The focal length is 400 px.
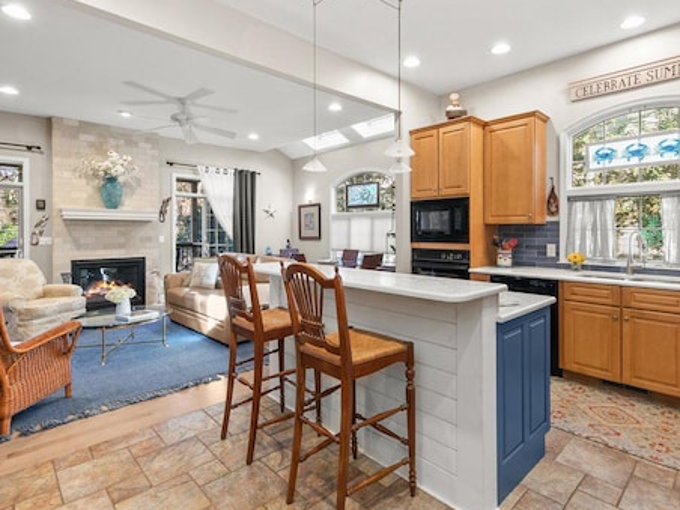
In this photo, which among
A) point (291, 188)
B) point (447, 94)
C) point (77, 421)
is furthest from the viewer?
point (291, 188)

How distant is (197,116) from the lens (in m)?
5.95

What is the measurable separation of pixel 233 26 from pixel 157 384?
3.00 m

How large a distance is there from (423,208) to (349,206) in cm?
357

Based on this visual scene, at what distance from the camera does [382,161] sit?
7.16m

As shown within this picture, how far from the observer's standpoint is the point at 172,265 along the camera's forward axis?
739 centimetres

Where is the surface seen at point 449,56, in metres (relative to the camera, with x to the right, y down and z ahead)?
(1.08, -1.96, 3.82)

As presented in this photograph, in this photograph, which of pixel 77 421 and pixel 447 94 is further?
pixel 447 94

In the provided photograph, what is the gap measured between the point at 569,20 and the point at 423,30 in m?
1.19

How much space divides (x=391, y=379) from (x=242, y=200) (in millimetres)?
6489

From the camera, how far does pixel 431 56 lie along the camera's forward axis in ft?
12.6

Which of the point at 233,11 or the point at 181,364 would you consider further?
the point at 181,364

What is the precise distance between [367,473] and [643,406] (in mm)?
2234

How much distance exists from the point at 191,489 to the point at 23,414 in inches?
68.7

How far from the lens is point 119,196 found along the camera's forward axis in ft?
21.2

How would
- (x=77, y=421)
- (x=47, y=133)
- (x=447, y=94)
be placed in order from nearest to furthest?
(x=77, y=421) → (x=447, y=94) → (x=47, y=133)

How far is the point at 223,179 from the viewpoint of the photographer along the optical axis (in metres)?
7.82

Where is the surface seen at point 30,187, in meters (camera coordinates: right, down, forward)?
(-4.42, -0.99, 6.01)

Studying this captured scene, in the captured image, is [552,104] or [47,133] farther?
[47,133]

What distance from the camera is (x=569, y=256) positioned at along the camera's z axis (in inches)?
147

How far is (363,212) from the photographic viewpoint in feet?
25.2

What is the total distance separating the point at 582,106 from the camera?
373 centimetres

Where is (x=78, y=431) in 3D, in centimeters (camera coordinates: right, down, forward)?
(-171, 115, 281)
